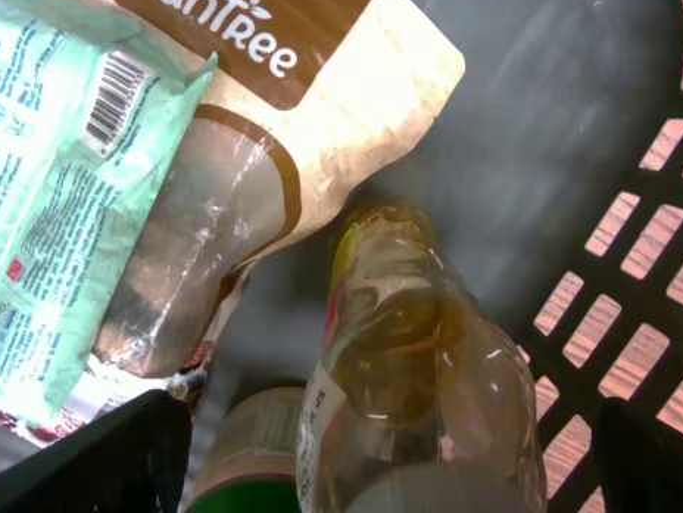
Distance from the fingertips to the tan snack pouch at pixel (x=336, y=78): 0.110 m.
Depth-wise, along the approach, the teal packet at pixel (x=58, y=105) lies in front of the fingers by 0.073 m.
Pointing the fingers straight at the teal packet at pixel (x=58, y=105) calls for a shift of 0.096 m left and 0.049 m up.
